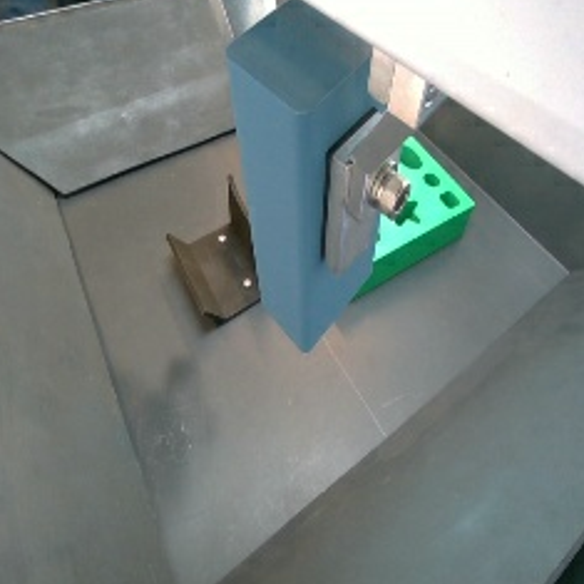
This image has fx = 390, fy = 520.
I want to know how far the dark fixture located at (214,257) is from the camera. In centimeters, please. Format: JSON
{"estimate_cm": 56.1}
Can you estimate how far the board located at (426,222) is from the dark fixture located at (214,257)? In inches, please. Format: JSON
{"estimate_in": 12.1}
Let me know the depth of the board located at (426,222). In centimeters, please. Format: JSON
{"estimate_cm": 55.9}
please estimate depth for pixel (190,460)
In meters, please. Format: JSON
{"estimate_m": 0.424}
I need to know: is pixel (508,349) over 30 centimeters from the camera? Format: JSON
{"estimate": true}
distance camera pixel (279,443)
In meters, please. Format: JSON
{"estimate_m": 0.440}
